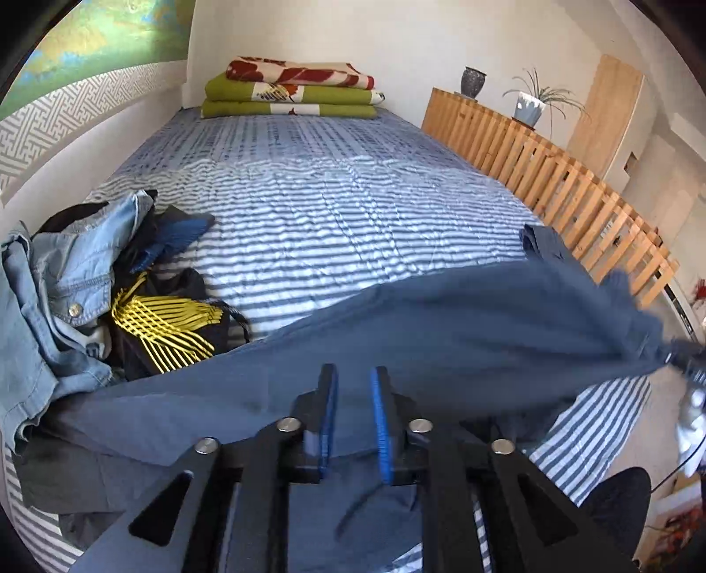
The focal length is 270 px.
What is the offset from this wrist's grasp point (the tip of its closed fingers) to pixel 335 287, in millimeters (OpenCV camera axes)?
(-22, -50, 217)

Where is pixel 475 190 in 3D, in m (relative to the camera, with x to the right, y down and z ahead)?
(0.347, -0.304, 0.662)

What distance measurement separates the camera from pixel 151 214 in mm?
284

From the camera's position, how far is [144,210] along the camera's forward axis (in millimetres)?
258

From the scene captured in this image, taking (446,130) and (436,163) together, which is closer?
(436,163)

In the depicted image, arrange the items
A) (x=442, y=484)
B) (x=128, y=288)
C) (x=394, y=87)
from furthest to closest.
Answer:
(x=394, y=87)
(x=128, y=288)
(x=442, y=484)

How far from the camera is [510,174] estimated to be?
0.797 meters

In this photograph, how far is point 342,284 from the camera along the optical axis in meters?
0.351

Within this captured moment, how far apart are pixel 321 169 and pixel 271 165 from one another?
12.0cm

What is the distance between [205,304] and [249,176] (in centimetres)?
34.5

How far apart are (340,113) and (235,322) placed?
1128mm

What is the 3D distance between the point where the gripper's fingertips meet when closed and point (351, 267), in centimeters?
25.7

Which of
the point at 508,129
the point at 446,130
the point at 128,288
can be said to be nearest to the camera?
the point at 128,288

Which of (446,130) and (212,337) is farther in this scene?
(446,130)

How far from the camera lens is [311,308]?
320 millimetres

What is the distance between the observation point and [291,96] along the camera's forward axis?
3.077 feet

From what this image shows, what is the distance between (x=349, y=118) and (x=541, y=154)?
79.8cm

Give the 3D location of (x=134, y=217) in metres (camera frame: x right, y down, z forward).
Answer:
(-0.265, -0.100, 0.239)

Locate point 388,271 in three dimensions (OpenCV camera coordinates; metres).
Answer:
(0.052, -0.039, 0.384)

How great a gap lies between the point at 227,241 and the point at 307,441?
1.203ft

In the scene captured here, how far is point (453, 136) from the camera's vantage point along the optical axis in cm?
97.5

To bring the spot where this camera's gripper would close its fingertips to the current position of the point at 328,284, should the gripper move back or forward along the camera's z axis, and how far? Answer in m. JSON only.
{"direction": "forward", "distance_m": 0.217}

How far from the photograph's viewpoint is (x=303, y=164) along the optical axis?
1.905ft

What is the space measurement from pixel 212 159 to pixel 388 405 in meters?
0.715

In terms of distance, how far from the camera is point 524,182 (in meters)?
0.750

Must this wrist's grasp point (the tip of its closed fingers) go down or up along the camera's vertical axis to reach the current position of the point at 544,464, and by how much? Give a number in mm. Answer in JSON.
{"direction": "down", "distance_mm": 167}

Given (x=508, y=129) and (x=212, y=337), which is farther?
(x=508, y=129)
